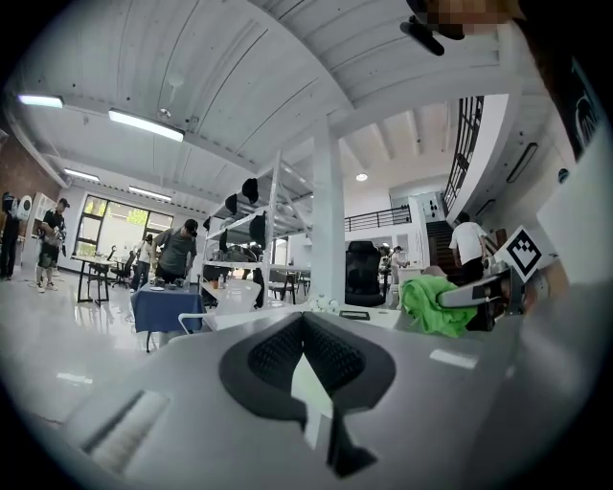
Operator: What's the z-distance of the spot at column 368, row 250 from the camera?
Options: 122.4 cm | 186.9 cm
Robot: 186.9 cm
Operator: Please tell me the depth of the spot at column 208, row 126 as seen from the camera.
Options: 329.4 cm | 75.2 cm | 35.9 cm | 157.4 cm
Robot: 157.4 cm
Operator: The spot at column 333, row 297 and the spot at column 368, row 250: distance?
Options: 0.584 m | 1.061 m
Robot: 1.061 m
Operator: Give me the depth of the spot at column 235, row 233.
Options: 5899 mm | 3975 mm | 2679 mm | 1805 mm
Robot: 1805 mm
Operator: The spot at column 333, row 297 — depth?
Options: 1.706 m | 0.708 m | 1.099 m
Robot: 1.099 m
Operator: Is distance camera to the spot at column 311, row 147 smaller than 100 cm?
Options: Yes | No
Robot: No
